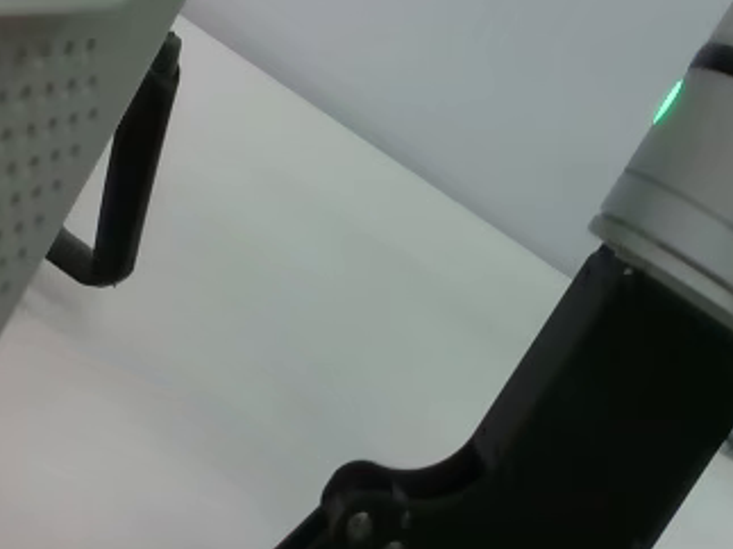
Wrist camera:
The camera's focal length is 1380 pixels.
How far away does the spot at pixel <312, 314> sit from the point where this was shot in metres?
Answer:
0.618 meters.
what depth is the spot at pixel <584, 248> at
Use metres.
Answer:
0.911 meters.
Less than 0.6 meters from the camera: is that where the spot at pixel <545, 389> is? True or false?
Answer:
True.
